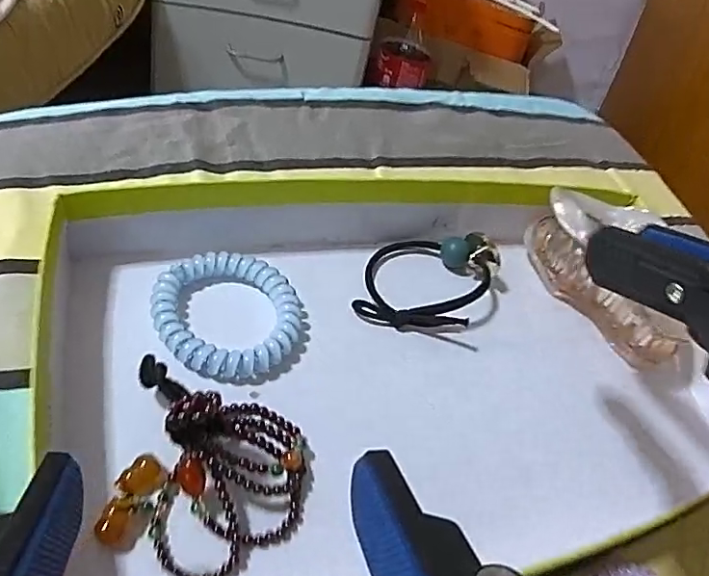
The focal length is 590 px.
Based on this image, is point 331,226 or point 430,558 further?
point 331,226

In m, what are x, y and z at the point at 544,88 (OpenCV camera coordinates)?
(0.504, -0.499, 1.402)

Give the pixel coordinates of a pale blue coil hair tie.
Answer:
(228, 316)

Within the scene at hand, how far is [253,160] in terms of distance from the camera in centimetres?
27.6

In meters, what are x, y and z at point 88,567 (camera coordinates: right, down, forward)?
(-0.070, 0.078, 0.138)

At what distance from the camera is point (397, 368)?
0.212 m

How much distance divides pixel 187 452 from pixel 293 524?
3.9cm

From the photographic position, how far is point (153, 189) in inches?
7.89

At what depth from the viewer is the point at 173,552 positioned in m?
0.149

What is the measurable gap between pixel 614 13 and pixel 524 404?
1.367m

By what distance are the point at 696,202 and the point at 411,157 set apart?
822mm

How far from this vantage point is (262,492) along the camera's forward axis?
15.9 centimetres

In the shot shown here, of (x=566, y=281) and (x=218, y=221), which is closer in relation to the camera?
(x=218, y=221)

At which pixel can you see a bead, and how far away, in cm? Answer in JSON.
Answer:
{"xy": [431, 285], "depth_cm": 24.5}

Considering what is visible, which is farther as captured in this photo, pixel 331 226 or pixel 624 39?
pixel 624 39

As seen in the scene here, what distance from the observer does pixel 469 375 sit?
0.719ft

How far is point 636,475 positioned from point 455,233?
130 mm

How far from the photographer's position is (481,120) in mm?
355

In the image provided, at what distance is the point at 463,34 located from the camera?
3.650 feet
